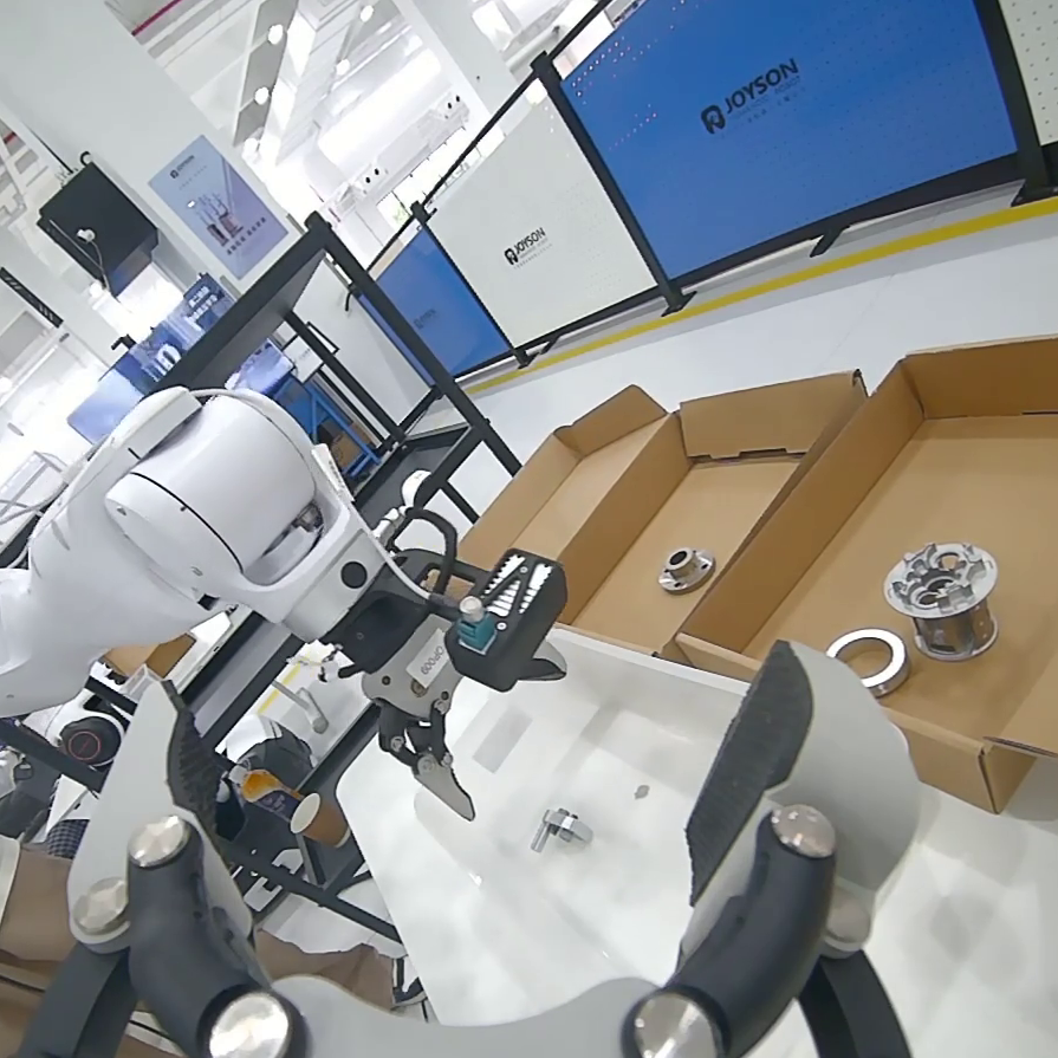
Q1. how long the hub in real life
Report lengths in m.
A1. 0.074 m

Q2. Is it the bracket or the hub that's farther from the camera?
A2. the bracket

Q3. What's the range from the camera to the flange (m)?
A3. 0.551 m

